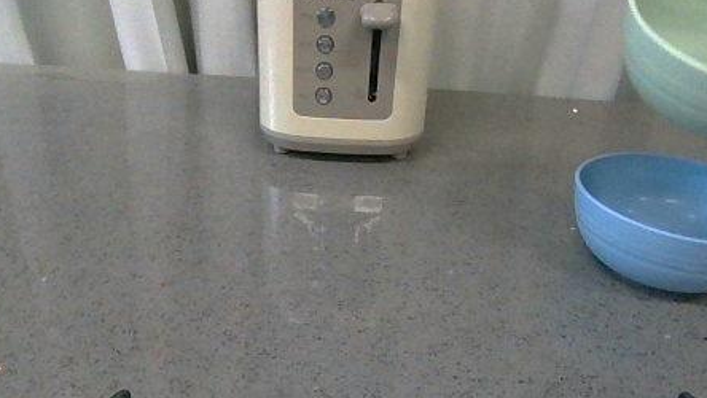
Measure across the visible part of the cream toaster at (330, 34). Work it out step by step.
Actual span ≈ 14.1 cm
Edge pixels: (259, 31), (432, 39)
Span in pixels = √((432 − 259)² + (39 − 31)²) = 173 px
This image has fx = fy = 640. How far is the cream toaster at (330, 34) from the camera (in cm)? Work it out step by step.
Depth = focal length × actual span ÷ span in pixels = 640 × 14.1 ÷ 173 = 52.2 cm
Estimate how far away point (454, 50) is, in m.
0.752
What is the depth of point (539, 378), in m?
0.336
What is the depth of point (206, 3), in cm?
74.1
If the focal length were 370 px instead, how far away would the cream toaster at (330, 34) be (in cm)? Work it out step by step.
Depth = focal length × actual span ÷ span in pixels = 370 × 14.1 ÷ 173 = 30.2 cm
